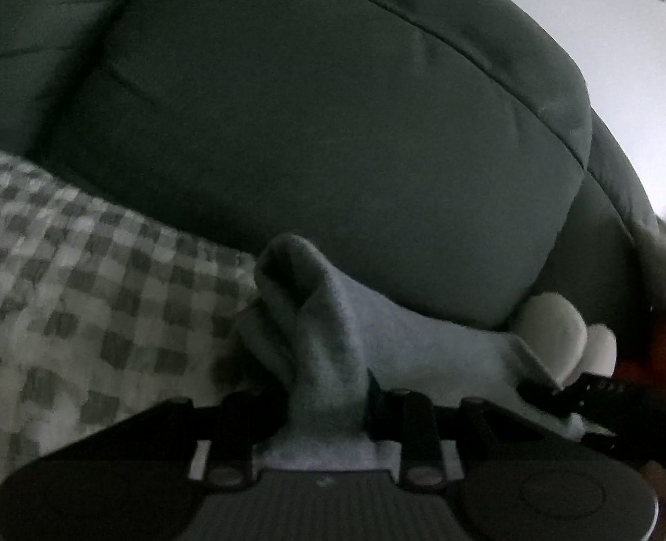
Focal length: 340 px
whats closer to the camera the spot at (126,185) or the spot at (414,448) The closer one is the spot at (414,448).
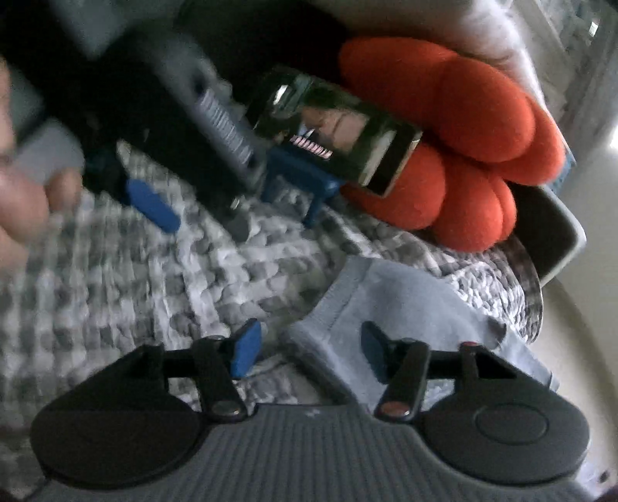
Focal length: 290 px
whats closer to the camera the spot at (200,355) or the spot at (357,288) The closer one is the spot at (200,355).
